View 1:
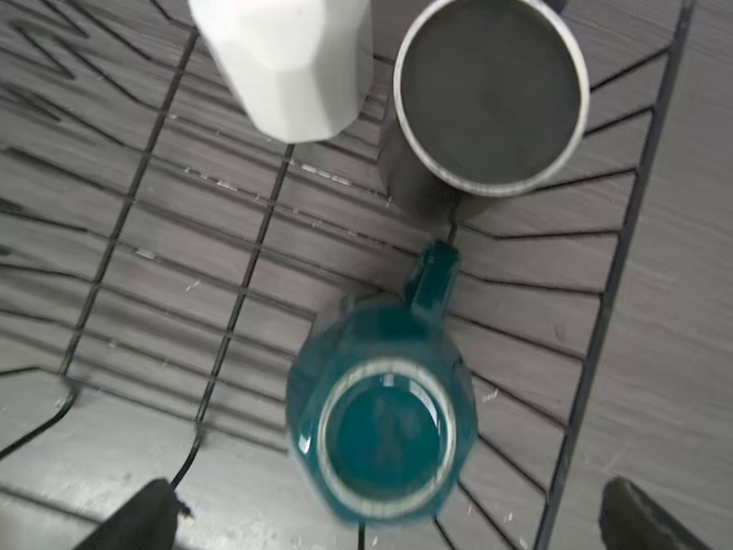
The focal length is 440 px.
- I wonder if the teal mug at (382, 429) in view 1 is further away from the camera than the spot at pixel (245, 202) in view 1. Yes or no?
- no
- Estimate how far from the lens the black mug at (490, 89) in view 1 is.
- 0.170 metres
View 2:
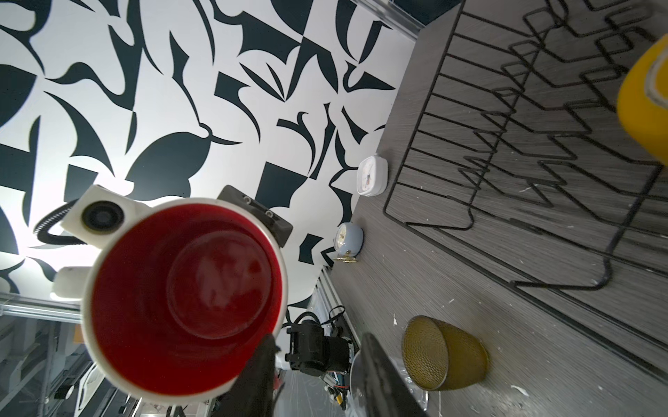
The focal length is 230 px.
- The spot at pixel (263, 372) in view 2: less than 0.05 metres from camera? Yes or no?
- no
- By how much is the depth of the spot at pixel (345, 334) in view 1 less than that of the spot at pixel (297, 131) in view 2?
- 0.525 metres
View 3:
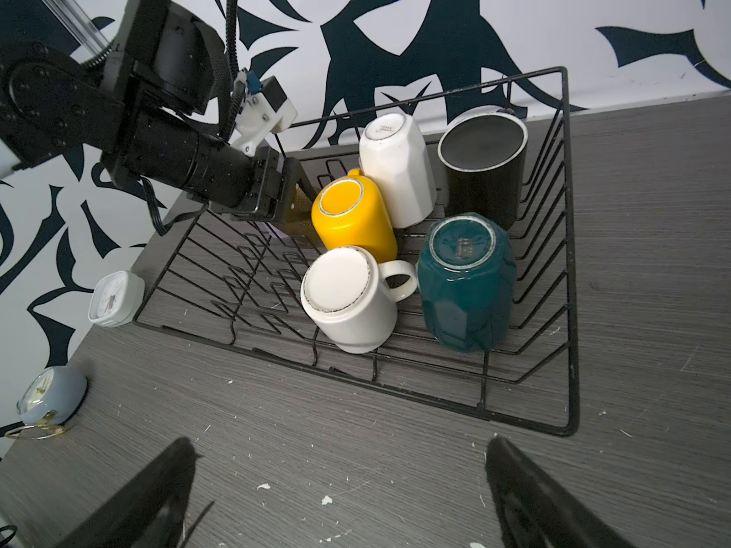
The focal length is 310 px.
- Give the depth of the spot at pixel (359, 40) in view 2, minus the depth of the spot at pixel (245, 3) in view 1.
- 0.505 metres
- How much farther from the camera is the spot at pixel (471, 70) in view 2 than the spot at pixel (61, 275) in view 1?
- 0.144 metres
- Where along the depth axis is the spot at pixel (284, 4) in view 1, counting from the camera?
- 0.155 metres
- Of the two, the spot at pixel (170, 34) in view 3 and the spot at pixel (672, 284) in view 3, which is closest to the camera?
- the spot at pixel (170, 34) in view 3
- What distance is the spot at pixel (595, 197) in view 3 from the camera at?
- 0.380 metres
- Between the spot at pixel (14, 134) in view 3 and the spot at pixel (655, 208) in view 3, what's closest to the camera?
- the spot at pixel (14, 134) in view 3
